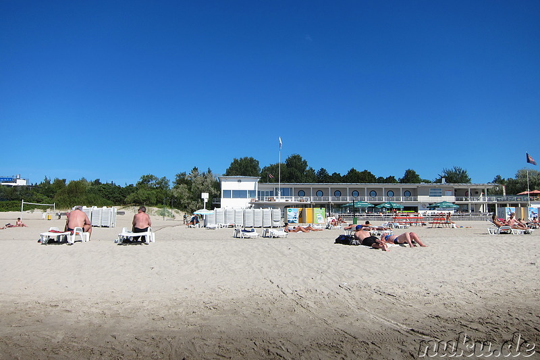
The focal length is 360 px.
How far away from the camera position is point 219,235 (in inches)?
709

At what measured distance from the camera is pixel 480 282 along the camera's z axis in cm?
662

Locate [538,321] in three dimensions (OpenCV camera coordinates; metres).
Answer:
(3.45, 1.81, 4.69)

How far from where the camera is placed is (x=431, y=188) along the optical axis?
49719 millimetres

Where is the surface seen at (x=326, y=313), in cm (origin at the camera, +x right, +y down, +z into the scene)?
(76, 181, 495)

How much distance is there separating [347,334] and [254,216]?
72.0ft

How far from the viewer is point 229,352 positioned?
3729 millimetres

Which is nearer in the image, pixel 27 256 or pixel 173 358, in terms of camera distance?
pixel 173 358

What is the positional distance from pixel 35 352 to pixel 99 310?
4.37 ft

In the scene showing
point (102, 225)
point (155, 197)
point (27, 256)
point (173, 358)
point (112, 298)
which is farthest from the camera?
point (155, 197)

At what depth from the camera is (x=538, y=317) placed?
4852 millimetres

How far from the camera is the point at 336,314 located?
16.1 feet

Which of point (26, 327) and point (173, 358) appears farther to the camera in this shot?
point (26, 327)

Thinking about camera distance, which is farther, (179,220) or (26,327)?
(179,220)

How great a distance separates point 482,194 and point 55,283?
5702 centimetres

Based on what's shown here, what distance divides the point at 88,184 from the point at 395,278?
7859cm

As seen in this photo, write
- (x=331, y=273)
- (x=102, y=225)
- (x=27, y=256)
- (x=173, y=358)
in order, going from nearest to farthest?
(x=173, y=358), (x=331, y=273), (x=27, y=256), (x=102, y=225)

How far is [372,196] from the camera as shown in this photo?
4916 centimetres

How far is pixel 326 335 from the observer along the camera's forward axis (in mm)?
4199

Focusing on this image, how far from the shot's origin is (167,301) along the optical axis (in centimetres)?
541

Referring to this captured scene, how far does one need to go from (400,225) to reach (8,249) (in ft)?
77.6

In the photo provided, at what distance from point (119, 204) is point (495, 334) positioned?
6373 centimetres

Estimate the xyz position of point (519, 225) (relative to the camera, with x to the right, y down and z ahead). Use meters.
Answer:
(12.59, 2.28, 18.42)
